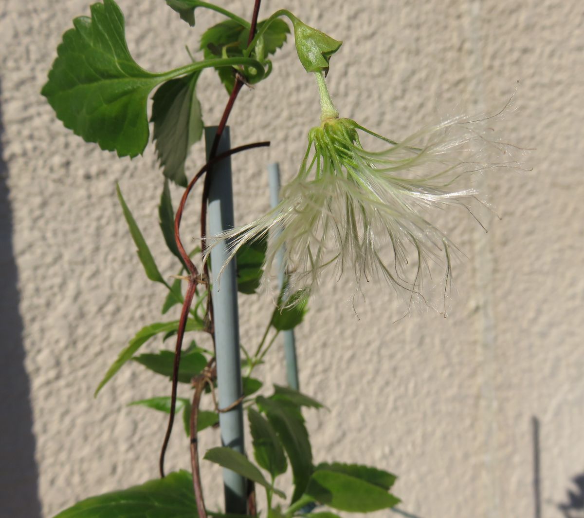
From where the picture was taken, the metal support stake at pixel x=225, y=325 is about 11.3 inches away.
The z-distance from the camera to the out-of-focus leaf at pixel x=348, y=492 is 12.6 inches.
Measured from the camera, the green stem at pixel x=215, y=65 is 10.1 inches away.
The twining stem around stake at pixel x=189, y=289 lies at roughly 10.8 inches from the camera.
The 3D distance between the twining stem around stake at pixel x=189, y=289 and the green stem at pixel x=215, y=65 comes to 3.1 inches.
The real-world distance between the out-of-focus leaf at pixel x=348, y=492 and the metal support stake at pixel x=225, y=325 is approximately 3.7 inches.
